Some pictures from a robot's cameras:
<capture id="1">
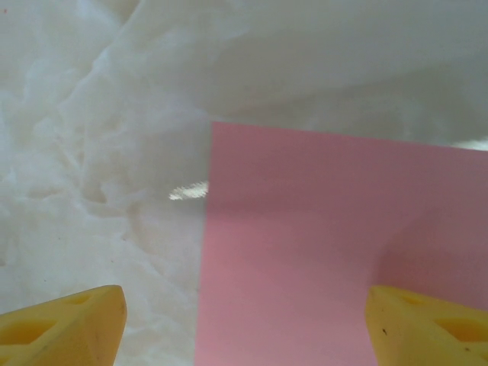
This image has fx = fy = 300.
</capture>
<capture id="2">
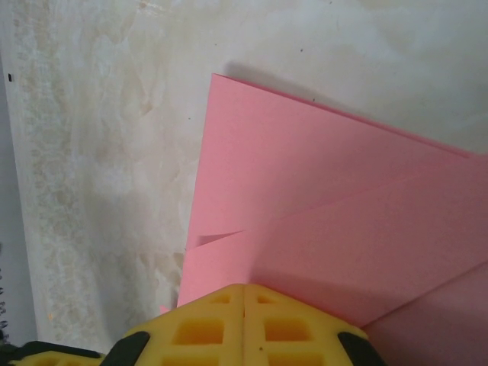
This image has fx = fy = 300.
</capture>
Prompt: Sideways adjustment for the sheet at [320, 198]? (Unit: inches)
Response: 0.7 inches to the right

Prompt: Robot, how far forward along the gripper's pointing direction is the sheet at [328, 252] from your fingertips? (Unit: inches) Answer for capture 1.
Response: 0.6 inches

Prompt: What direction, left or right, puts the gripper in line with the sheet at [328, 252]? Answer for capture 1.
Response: Right

